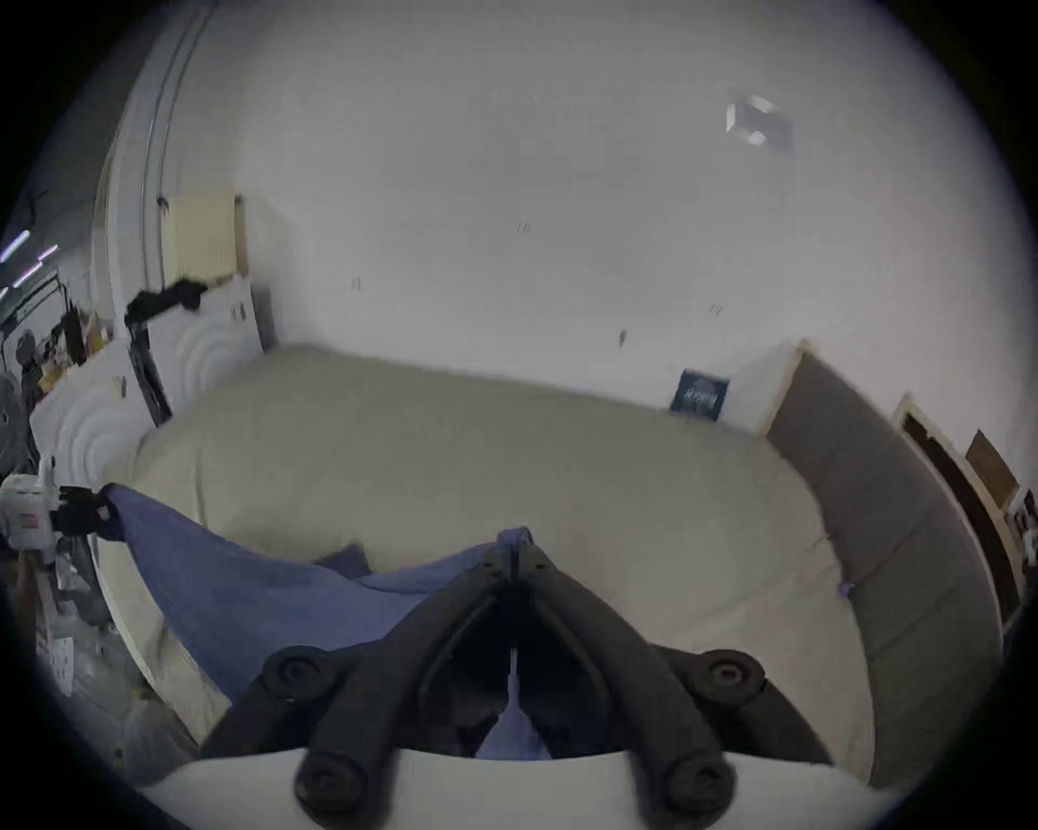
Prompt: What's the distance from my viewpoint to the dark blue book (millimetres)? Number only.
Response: 925

